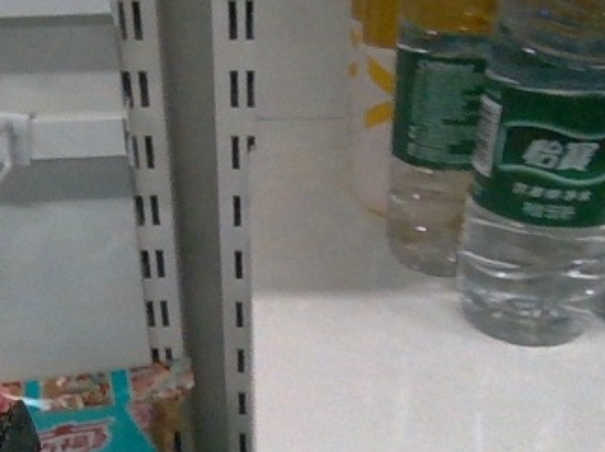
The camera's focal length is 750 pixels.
[request] What is the depth gap between the gripper fingertips and the bottle at (583,26), along the approach direction only?
[A] 204 mm
[B] 358 mm
[reply] [A] 204 mm
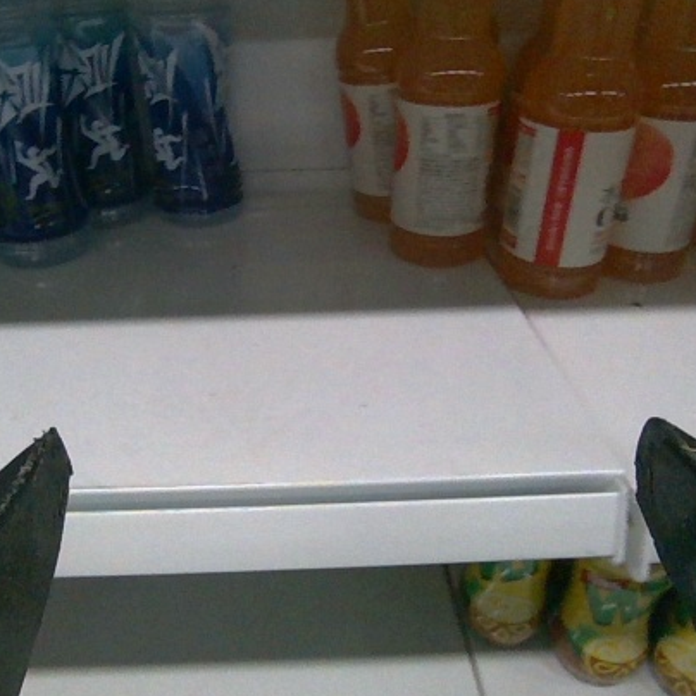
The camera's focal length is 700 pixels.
[request] What is the depth gap between the gripper fingertips and the bottle at (686,64), along the approach direction only?
[A] 221 mm
[B] 319 mm
[reply] [B] 319 mm
